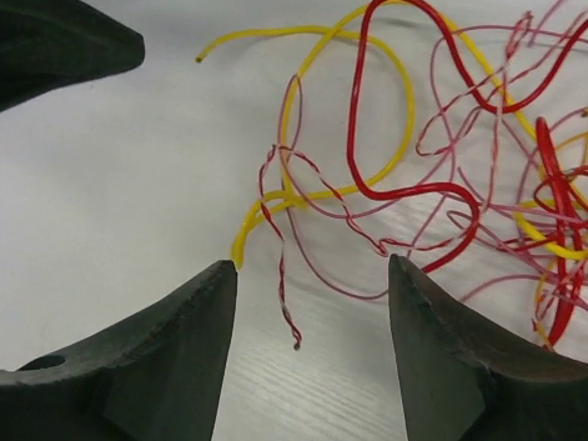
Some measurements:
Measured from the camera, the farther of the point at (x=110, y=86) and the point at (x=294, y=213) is the point at (x=110, y=86).
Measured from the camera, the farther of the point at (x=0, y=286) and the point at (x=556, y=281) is the point at (x=0, y=286).
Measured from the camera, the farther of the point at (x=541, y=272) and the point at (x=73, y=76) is the point at (x=541, y=272).
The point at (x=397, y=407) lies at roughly 19.5 centimetres from the camera.
